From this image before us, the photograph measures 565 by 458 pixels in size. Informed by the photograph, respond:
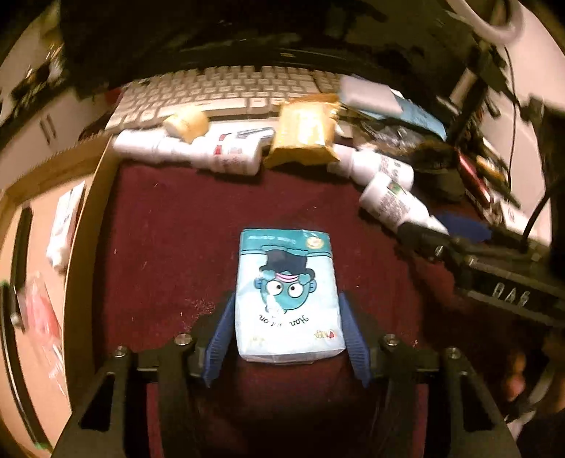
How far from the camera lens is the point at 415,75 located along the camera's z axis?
28.5cm

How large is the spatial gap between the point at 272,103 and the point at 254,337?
24.1 centimetres

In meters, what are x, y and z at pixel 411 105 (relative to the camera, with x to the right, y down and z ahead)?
(0.206, -0.203, 0.277)

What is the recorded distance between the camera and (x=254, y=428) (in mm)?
81

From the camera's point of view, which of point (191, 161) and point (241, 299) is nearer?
point (241, 299)

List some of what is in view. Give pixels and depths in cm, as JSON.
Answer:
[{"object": "tissue pack", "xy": [288, 296], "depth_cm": 10.7}, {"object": "red cloth", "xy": [167, 234], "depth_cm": 14.7}]

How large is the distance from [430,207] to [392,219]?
0.282 feet

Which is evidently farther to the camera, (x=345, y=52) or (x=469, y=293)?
(x=345, y=52)

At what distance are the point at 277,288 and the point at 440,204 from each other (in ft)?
0.692

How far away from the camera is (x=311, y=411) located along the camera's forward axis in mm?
90

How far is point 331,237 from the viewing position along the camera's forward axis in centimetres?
16.1

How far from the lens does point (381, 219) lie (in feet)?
0.539

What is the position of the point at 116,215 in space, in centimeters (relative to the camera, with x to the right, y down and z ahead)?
(-14.0, -1.4, 15.1)

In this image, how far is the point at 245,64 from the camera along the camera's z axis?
27.0 cm

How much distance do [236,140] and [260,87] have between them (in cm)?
14.2

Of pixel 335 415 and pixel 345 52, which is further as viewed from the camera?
pixel 345 52

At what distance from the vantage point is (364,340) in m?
0.075

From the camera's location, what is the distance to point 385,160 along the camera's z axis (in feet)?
0.586
